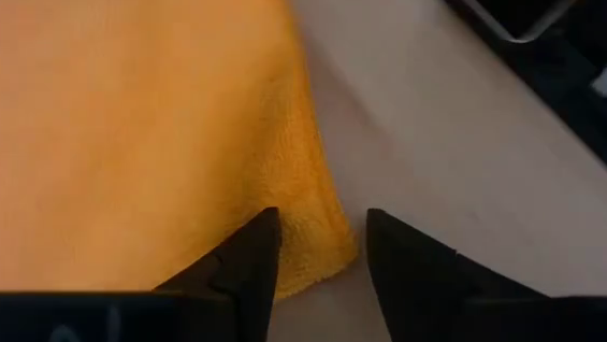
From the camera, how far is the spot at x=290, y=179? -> Around 10.8 cm
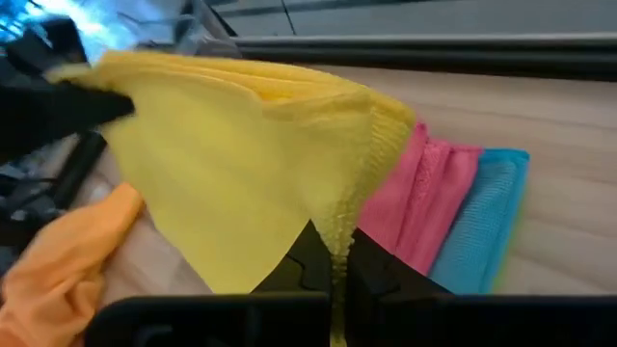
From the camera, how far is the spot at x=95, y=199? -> Around 48.0 cm
